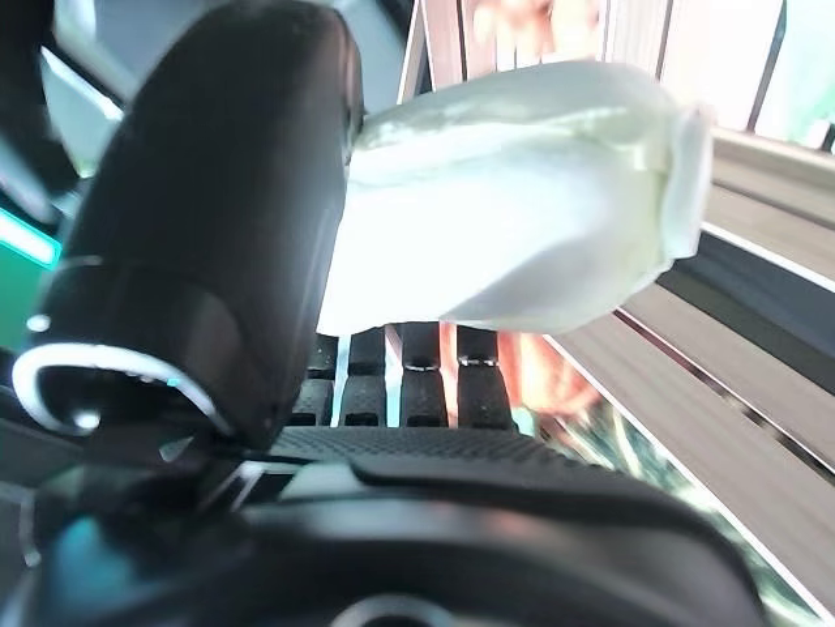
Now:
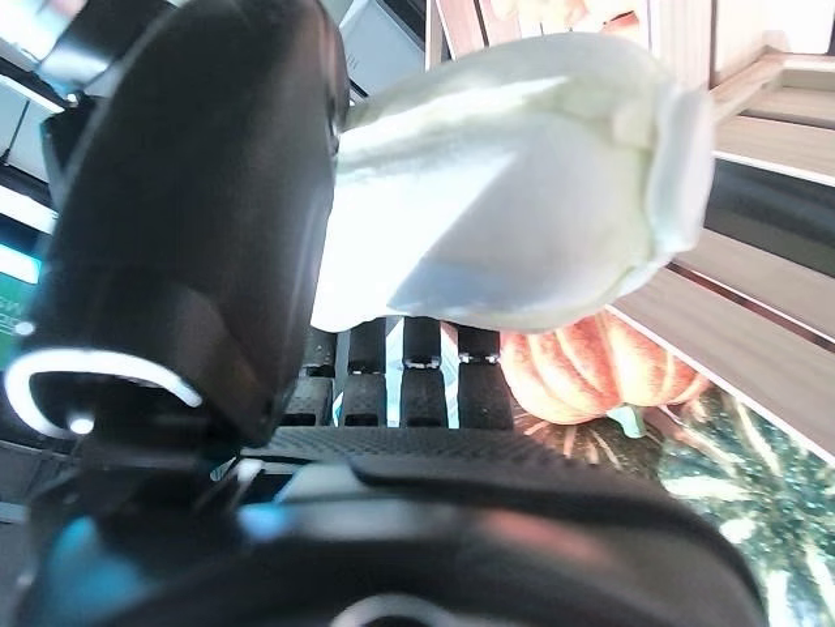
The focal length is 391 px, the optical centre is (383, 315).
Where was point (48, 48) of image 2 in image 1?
out of view
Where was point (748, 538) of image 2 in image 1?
hidden
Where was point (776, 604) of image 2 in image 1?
hidden
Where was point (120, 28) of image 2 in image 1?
out of view
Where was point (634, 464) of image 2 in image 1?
hidden
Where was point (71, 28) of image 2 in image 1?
out of view
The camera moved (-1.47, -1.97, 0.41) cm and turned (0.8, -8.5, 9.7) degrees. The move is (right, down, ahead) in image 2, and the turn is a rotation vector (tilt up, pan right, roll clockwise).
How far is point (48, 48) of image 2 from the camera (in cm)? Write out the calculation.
Same point in image 1: out of view, so can't triangulate
Depth by eye ≈ 15.6 cm
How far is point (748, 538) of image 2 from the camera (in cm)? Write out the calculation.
Same point in image 1: hidden, so can't triangulate
Depth by eye ≈ 27.3 cm
